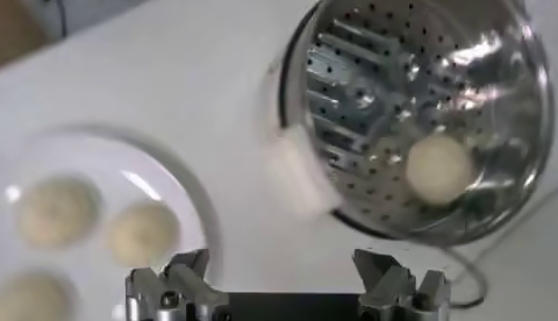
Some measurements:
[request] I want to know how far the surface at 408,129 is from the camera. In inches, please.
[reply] ~17.4 inches.
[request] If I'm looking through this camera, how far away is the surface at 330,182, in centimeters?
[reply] ~36.6 centimeters.
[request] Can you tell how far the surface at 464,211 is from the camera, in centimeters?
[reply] ~40.1 centimeters.
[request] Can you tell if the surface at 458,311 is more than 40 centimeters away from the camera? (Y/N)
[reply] Y.
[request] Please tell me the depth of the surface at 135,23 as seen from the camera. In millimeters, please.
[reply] ~503 millimeters.
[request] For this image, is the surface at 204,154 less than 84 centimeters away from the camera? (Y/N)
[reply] Y.
